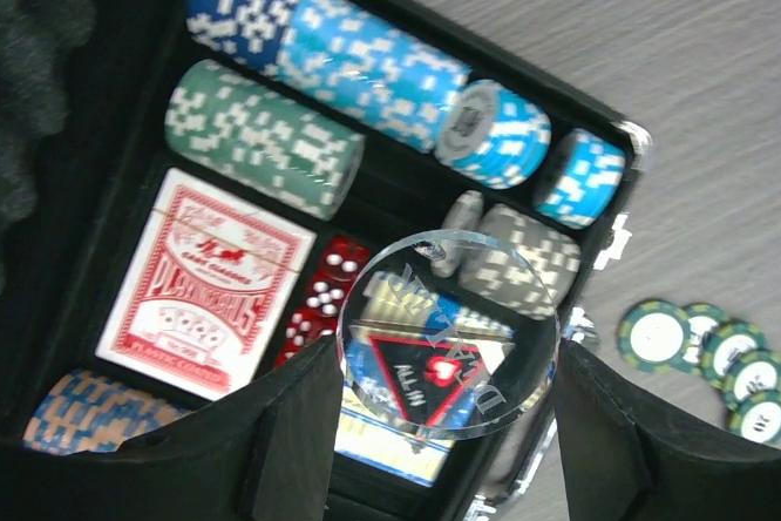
| the red-backed card deck width across (cm) | 6.5 |
| depth to the red-backed card deck (cm) | 21.9 |
